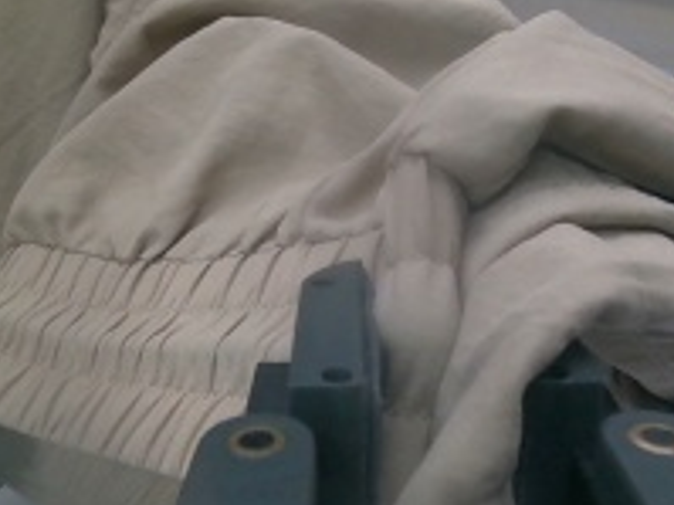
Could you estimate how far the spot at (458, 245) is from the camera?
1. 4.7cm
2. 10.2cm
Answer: 2
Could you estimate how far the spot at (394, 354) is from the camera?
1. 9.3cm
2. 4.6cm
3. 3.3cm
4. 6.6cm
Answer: 1
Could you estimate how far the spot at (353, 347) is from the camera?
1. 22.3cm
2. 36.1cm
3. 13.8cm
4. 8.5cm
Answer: 4
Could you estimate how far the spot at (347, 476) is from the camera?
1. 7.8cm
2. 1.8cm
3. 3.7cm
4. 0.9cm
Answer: 1
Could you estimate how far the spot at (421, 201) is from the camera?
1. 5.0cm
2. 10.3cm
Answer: 2
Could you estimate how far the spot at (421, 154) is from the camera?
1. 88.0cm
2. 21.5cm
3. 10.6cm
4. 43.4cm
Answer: 3
